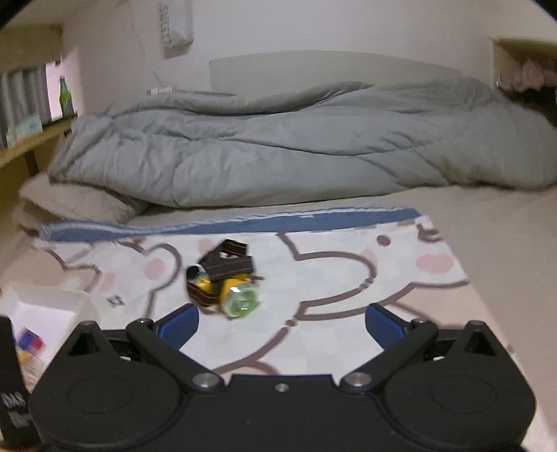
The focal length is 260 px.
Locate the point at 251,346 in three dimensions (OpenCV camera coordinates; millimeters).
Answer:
(-38, 122, 288)

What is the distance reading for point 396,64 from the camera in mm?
821

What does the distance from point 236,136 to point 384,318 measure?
643 millimetres

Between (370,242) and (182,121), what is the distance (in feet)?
2.087

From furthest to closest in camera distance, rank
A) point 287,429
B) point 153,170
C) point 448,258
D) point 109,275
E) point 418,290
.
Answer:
point 153,170
point 109,275
point 448,258
point 418,290
point 287,429

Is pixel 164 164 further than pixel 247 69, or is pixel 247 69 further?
pixel 247 69

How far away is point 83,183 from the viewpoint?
1.736 ft

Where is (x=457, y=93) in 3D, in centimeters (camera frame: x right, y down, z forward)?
(65.9, -56.9, 69.9)

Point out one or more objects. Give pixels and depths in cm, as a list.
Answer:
- headlamp (226, 282): 32.7 cm

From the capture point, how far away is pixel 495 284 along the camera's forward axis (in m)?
0.301

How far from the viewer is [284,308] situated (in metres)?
0.333

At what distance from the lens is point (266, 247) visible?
41.6cm

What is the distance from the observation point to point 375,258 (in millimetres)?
389

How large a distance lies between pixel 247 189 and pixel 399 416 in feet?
1.859

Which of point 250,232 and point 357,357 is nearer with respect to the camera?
point 357,357

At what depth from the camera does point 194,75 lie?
0.891 m

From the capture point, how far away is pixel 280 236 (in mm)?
430

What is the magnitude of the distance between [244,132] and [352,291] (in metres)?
0.501
